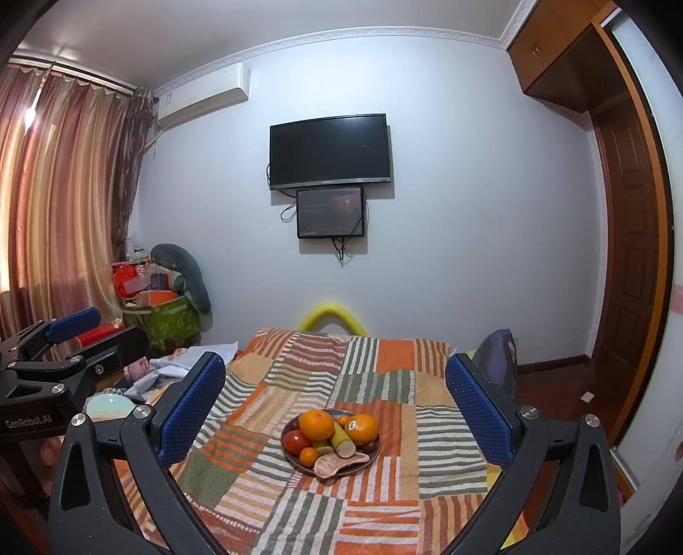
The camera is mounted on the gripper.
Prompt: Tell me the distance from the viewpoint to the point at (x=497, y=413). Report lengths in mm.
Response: 74 mm.

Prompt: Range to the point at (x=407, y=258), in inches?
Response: 59.7 in.

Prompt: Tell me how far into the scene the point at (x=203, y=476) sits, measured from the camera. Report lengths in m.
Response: 0.329 m.

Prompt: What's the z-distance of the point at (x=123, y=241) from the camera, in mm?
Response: 1659 mm.

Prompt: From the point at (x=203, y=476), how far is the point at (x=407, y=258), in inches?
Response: 56.8 in.

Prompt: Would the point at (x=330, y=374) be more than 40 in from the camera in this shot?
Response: No.

